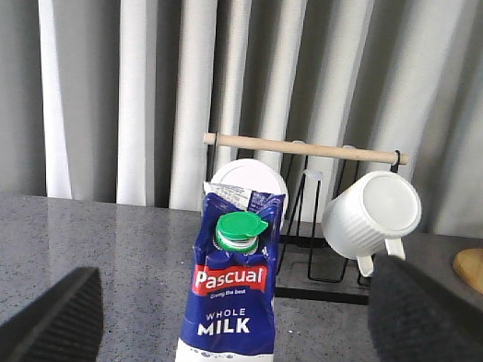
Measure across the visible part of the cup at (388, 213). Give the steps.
Physical span ≈ 11.5 cm
Opposite edges: (338, 252), (415, 192)
Span in the image = √((415 − 338)² + (252 − 192)²) = 98 px
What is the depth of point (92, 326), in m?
0.10
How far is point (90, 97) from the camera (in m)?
0.66
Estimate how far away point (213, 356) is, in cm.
30.9
